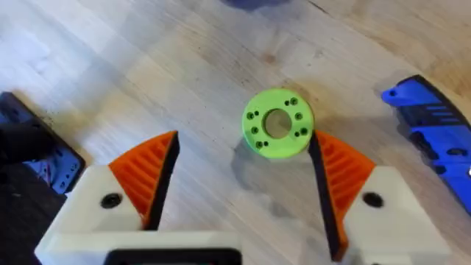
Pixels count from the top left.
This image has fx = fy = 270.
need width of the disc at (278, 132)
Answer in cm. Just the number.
8.8
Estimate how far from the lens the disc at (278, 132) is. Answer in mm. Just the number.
349
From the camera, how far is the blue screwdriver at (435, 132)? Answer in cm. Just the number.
28.1
